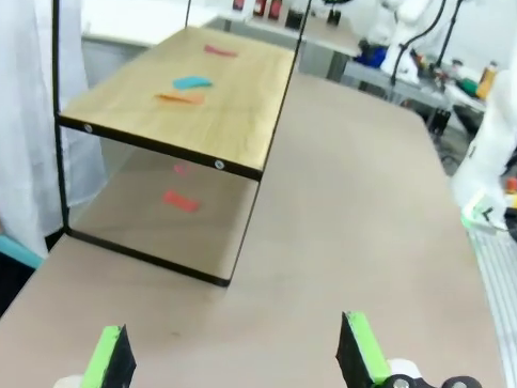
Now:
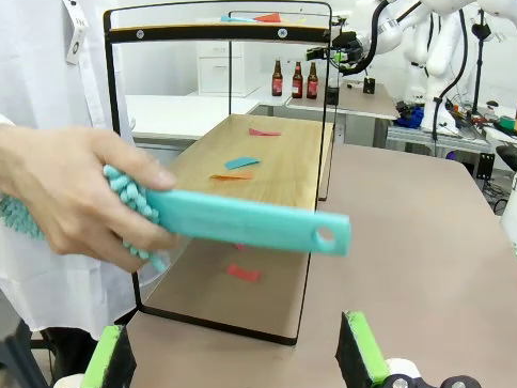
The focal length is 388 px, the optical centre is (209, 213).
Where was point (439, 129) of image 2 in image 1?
[399, 76]
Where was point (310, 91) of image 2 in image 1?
[272, 11]
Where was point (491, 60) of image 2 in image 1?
[465, 21]
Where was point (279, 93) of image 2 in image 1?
[240, 8]
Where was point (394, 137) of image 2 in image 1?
[351, 73]
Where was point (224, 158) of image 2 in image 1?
[174, 75]
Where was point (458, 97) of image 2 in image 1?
[424, 48]
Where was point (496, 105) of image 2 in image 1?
[460, 65]
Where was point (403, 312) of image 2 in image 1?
[343, 265]
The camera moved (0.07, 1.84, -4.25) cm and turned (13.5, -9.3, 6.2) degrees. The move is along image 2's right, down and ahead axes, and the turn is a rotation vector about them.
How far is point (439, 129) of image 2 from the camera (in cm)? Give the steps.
In image 1: (399, 76)
Lens distortion: too large to triangulate
Depth ≈ 178.9 cm
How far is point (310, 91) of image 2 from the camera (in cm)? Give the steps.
In image 1: (272, 11)
Lens distortion: too large to triangulate
Depth ≈ 213.9 cm
